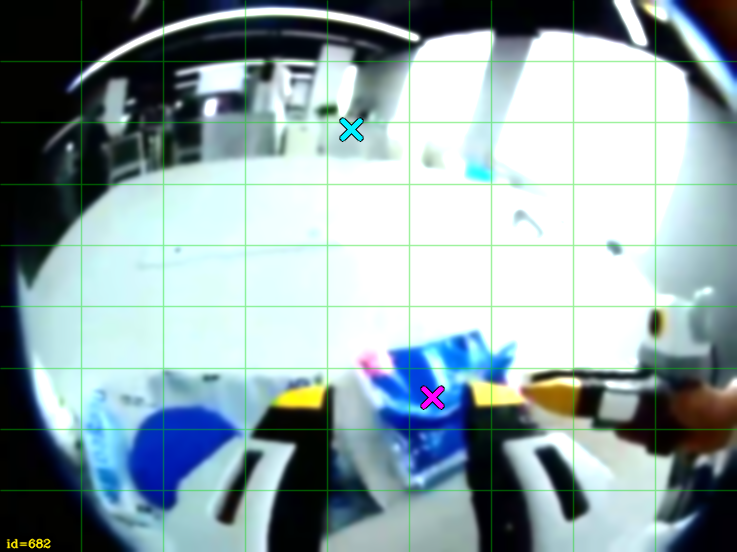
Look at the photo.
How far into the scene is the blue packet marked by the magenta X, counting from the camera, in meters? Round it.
0.16
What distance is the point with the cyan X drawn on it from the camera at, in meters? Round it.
1.19
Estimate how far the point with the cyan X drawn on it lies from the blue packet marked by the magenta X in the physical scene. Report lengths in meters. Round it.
1.42
